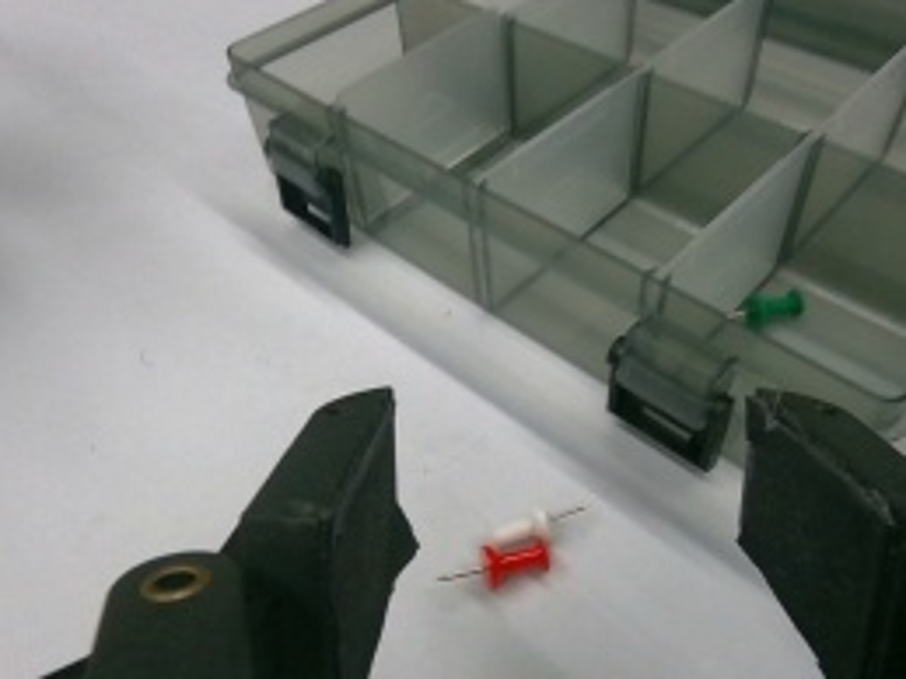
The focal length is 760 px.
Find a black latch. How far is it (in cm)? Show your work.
Pixel: (669, 372)
Endpoints: (610, 358), (729, 418)
Apparent span = √((729 - 610)² + (418 - 358)²) = 133 px
Physical span ≈ 2.6 cm
Distance = focal length · physical span / apparent span = 760 · 2.6 / 133 = 14.9 cm
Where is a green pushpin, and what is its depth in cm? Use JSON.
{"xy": [767, 309], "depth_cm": 18.8}
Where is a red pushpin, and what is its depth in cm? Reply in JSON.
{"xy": [515, 547], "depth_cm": 15.6}
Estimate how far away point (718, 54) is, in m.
0.220
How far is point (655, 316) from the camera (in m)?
0.148
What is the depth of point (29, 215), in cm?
23.5
